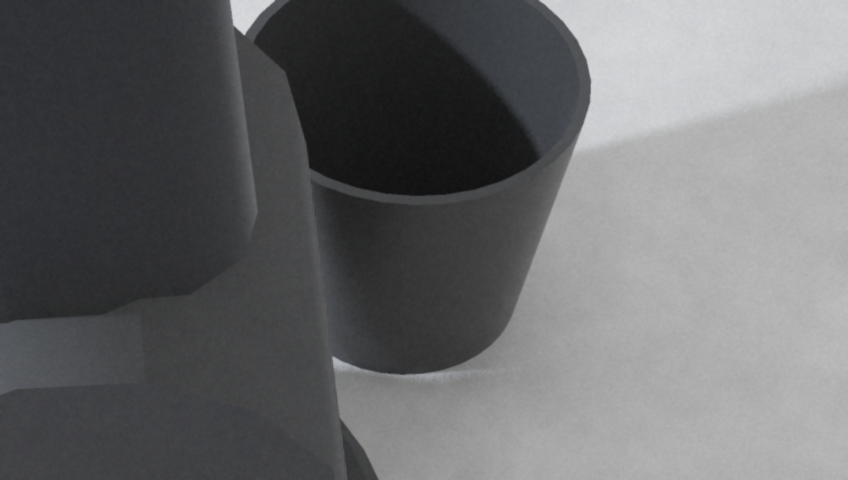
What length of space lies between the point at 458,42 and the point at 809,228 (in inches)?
4.71

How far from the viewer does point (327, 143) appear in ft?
2.423

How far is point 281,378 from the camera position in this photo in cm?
53.4

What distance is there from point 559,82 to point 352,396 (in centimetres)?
10.0

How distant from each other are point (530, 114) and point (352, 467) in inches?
4.75

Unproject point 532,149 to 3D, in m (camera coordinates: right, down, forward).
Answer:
(0.029, -0.024, 0.722)

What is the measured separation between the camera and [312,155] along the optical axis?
0.736 meters

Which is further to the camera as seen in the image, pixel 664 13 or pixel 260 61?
pixel 664 13

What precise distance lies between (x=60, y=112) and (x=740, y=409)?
289mm

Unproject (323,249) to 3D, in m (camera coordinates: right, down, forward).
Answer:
(-0.026, 0.002, 0.681)

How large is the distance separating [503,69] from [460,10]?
0.020 meters

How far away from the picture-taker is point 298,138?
2.010 ft

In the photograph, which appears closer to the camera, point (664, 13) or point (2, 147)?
point (2, 147)

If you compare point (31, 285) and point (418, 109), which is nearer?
point (31, 285)

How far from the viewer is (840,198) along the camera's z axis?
775mm

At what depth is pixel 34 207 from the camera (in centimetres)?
49.6

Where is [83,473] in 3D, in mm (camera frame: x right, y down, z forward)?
(-67, 46, 526)

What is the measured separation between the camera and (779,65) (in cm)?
81.3

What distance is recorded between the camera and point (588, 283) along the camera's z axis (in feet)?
2.450

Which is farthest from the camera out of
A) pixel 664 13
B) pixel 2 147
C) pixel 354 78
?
pixel 664 13

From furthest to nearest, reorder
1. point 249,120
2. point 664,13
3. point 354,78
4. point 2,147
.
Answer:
point 664,13
point 354,78
point 249,120
point 2,147

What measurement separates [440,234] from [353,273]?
3.0 cm

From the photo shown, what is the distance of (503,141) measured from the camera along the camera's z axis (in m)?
0.733
